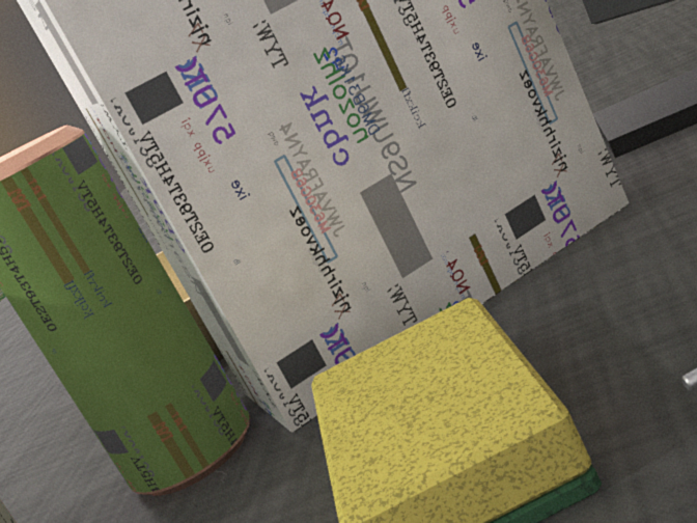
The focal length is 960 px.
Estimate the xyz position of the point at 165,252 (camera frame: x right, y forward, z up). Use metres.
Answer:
(-0.073, 0.387, 0.004)

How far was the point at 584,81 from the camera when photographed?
2.080 feet

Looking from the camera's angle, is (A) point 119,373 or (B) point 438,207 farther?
(B) point 438,207

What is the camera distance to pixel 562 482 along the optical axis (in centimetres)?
24.0

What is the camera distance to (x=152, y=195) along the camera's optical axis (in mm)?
335

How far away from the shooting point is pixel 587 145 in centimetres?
39.4

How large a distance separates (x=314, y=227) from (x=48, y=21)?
0.376 ft

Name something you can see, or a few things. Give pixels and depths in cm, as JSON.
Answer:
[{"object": "sponge", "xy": [448, 429], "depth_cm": 25.3}, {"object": "can", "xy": [102, 310], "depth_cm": 33.4}, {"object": "tile", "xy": [663, 110], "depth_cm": 46.8}]

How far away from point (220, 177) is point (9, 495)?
0.200 m

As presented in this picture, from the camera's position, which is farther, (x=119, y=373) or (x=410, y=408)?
(x=119, y=373)

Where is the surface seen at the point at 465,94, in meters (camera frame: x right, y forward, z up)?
(0.045, 0.370, 0.064)

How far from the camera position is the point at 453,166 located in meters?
0.371

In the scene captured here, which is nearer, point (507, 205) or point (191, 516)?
point (191, 516)

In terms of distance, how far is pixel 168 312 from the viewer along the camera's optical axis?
0.350 meters

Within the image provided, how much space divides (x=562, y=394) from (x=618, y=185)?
0.139 metres

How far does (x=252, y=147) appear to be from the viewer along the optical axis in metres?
0.340

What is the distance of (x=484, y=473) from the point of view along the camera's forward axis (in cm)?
23.7

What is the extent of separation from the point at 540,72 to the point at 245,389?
0.582 feet
